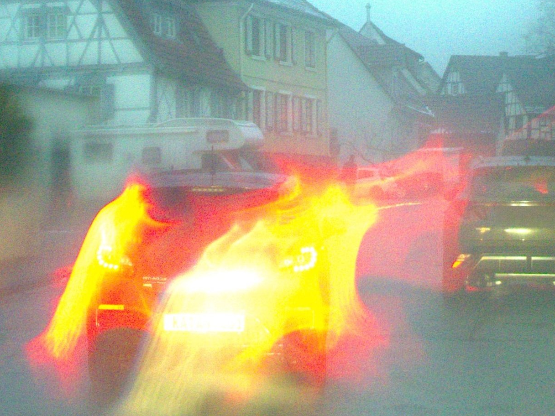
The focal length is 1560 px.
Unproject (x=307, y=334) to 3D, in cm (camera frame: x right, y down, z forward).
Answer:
(19, 77, 963)

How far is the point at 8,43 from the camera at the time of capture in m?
52.4

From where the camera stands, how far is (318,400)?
9.61 metres

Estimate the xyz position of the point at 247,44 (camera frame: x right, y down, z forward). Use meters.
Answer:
(-1.13, -6.00, 57.58)

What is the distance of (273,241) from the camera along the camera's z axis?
969cm

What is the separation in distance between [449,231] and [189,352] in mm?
7721

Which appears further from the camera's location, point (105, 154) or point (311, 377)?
point (105, 154)

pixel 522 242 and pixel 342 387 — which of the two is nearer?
pixel 342 387

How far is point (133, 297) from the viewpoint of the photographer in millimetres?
9648

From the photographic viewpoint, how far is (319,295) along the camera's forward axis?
31.7ft

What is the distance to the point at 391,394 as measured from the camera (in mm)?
10243

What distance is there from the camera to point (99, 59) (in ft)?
169

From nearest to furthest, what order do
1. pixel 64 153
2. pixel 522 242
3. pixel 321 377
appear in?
pixel 321 377 < pixel 522 242 < pixel 64 153

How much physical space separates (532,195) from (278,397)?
760 cm

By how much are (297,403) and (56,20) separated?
4361 centimetres

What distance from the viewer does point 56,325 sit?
963 cm

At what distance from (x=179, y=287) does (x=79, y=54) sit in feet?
140

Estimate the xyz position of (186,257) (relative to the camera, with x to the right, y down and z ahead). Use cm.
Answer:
(-56, 30, 964)

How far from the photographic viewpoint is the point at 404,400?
10.2 meters

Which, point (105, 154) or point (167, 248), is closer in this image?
point (167, 248)

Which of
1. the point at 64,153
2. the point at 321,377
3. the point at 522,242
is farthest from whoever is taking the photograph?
the point at 64,153

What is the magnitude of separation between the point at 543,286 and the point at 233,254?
7.74 meters

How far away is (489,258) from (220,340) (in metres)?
7.74
